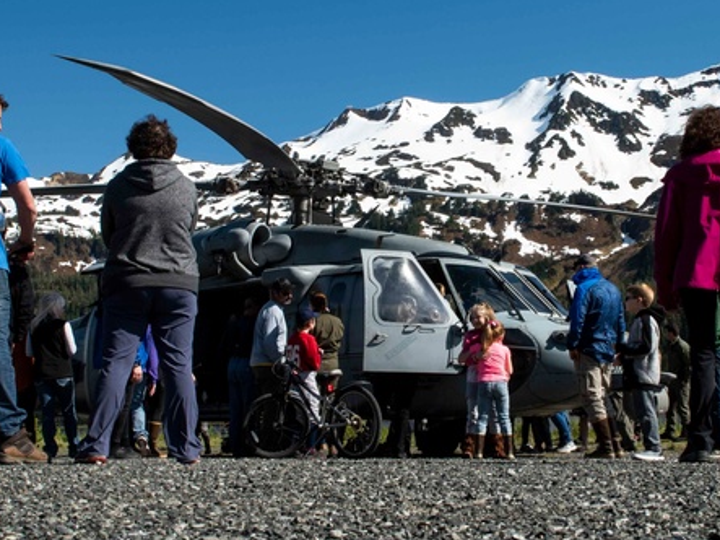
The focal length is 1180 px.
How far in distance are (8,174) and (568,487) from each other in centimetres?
429

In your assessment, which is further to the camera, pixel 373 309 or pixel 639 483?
pixel 373 309

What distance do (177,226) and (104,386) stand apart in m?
1.15

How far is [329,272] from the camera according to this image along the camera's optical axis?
13504 millimetres

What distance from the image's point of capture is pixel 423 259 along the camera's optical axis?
13.7 metres

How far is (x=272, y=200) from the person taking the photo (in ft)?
48.5

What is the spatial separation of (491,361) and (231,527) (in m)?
7.52

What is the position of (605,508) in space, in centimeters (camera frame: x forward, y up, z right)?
(454, -92, 95)

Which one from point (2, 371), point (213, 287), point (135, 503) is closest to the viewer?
point (135, 503)

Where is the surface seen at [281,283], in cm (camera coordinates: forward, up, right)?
(1203, -13, -77)

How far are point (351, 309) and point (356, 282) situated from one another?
354 mm

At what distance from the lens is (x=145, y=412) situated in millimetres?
14092

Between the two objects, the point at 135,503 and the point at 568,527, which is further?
the point at 135,503

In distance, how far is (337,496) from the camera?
17.0ft

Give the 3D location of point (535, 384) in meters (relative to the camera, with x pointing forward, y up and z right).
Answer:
(12.57, -1.23, 1.89)

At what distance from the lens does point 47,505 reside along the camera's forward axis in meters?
4.94

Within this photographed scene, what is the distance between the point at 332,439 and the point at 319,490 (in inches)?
248

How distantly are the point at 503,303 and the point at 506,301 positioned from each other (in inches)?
2.5

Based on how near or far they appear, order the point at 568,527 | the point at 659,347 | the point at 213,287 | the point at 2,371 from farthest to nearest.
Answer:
the point at 213,287 > the point at 659,347 > the point at 2,371 > the point at 568,527

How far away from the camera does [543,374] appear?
1254 centimetres

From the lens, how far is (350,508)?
15.4ft

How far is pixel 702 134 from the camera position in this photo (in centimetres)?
773
